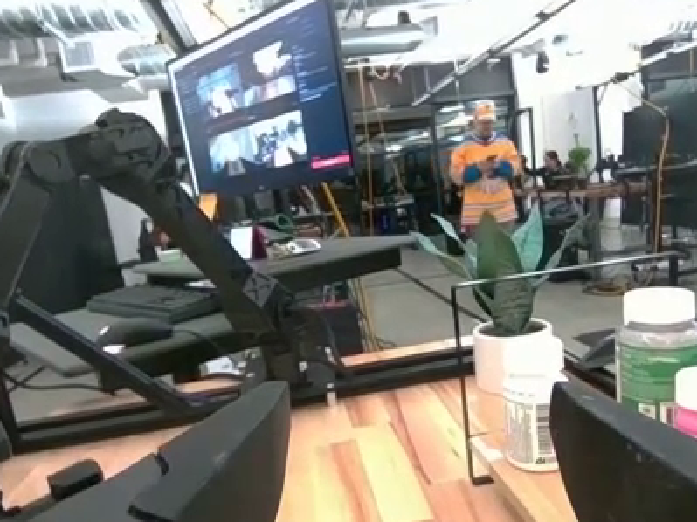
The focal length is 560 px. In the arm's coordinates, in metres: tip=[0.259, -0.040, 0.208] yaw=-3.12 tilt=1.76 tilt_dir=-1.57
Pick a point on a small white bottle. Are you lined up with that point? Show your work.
Small white bottle: pixel (535, 369)
Going straight down, the gripper lands: below the image
Gap right in the image ≈ 0.096 m
Gap up in the image ≈ 0.287 m
Image right, in the arm's axes = (cos(yaw), sin(yaw)) = (cos(-3.12), sin(-3.12)) = (-1.000, -0.022)
Image up, in the arm's axes = (-sin(yaw), cos(yaw)) = (0.022, -1.000)
Move = gap right * image right + gap up * image up = 0.096 * (-1.000, -0.022) + 0.287 * (0.022, -1.000) = (-0.090, -0.289) m
New position = tip + move = (0.259, -0.040) + (-0.090, -0.289) = (0.169, -0.329) m
Length of the move = sqrt((-0.090)^2 + (-0.289)^2) = 0.303 m
Lined up (within 0.02 m)? 0.303 >= 0.02, so no
